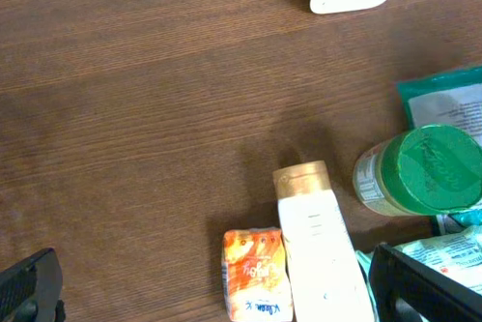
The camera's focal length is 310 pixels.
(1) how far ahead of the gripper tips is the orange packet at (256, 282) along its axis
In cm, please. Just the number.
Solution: 11.8
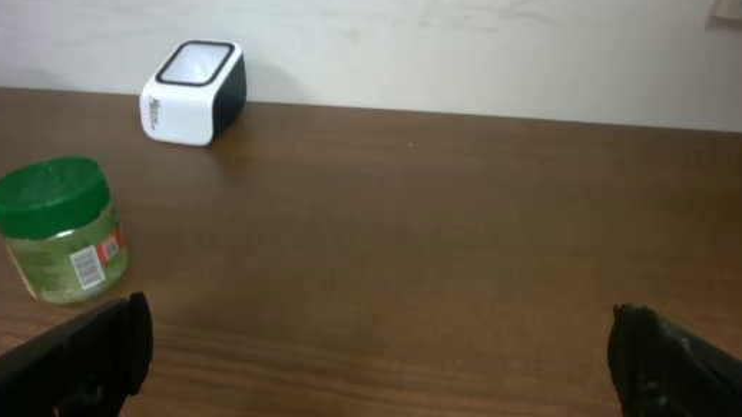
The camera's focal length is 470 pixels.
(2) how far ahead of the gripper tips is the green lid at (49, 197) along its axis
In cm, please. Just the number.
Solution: 18.1
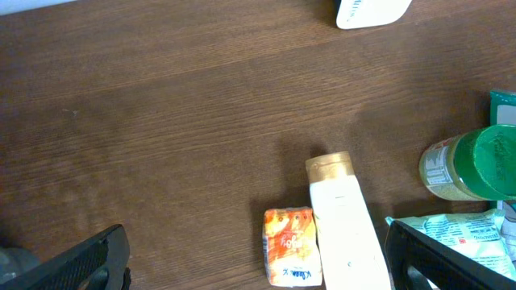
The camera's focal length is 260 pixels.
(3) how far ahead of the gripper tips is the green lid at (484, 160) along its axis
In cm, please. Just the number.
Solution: 12.7
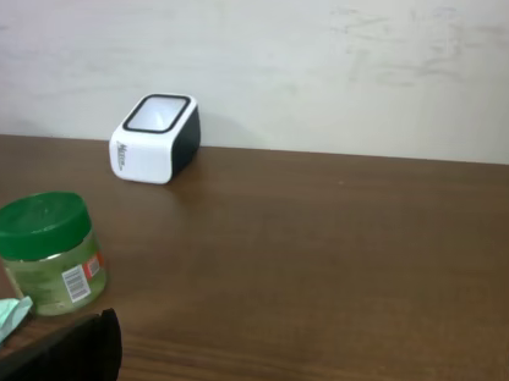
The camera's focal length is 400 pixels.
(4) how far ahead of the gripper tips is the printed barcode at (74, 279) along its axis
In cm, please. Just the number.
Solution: 18.5
